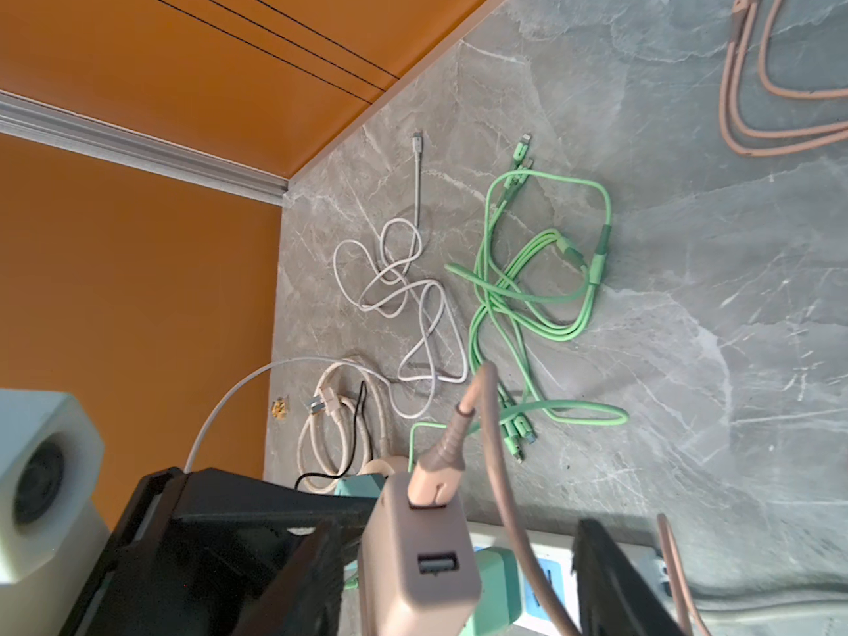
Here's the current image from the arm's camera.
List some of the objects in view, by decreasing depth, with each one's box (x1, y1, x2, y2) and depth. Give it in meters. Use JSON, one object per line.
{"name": "white charging cable", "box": [296, 362, 392, 494], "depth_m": 0.557}
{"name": "white charging cable", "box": [332, 134, 469, 420], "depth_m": 0.530}
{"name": "green charging cable", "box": [446, 135, 628, 460], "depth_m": 0.372}

